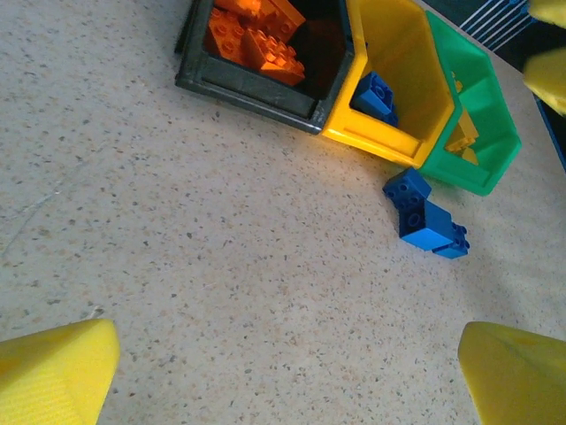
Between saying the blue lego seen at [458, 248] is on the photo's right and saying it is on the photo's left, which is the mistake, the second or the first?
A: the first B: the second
B
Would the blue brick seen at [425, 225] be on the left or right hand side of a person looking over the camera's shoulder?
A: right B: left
A
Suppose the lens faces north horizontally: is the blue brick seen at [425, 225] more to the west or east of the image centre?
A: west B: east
B
